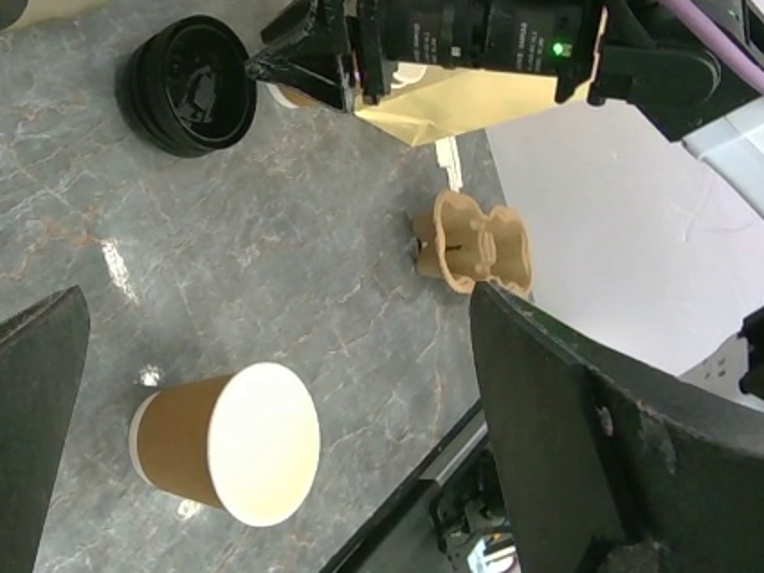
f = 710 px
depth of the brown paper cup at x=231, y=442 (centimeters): 38
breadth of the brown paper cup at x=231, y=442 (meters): 0.11
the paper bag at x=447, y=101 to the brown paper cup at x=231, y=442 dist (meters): 0.41
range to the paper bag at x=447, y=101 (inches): 26
